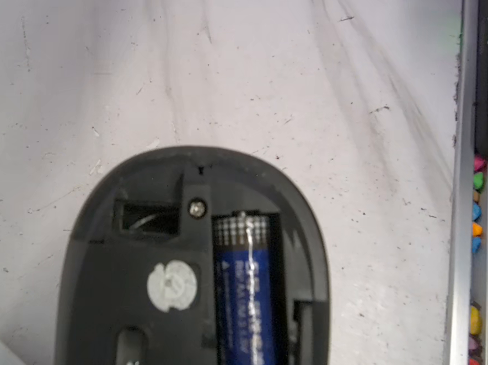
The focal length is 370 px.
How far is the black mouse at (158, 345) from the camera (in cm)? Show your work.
True size ≈ 5.7 cm
Opposite edges: (55, 343), (328, 350)
Apparent size = √((328 - 55)² + (350 - 343)²) = 273 px
Distance = focal length × true size / apparent size = 370 × 5.7 / 273 = 7.7 cm
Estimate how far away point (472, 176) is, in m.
0.232
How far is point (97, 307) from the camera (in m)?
0.078
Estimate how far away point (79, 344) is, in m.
0.077
